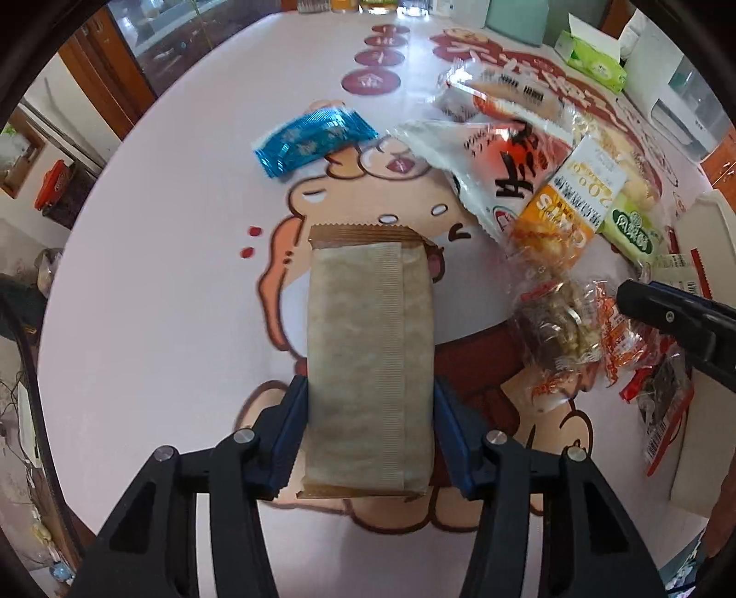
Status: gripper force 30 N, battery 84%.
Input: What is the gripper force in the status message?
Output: The gripper force is 30 N.
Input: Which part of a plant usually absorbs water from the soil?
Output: The roots usually absorb water from the soil.
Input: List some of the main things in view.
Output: Wrapped packets, a table, gripper jaws, a tissue pack
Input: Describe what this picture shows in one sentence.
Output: Two black gripper jaws are on either side of a tan package on a table with a cartoon design, with other colourful packets nearby.
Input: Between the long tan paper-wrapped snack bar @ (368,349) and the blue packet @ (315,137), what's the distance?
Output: 13 cm.
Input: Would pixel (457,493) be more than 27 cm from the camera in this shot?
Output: Nope.
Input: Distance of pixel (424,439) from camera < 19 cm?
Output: Yep.
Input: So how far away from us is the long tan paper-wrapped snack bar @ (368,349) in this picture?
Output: 11 cm.
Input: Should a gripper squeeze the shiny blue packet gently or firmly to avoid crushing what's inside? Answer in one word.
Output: Gently
